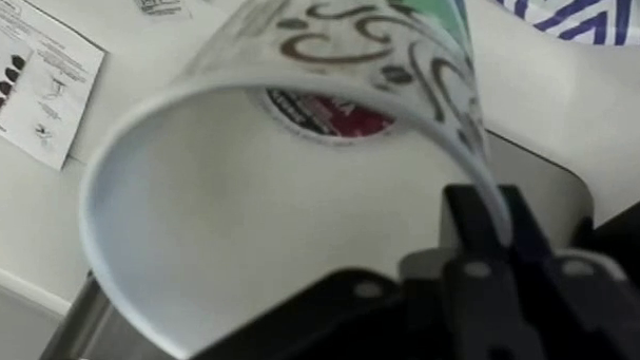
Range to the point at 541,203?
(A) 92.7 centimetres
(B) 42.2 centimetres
(B) 42.2 centimetres
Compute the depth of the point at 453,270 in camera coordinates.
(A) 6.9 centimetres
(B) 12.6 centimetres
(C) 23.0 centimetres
(B) 12.6 centimetres
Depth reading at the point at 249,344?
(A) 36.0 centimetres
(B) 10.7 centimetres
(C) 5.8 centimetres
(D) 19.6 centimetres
(B) 10.7 centimetres
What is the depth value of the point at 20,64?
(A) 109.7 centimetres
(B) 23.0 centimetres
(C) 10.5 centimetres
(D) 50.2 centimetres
(D) 50.2 centimetres
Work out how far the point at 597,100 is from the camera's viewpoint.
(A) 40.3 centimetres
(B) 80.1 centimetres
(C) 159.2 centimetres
(A) 40.3 centimetres
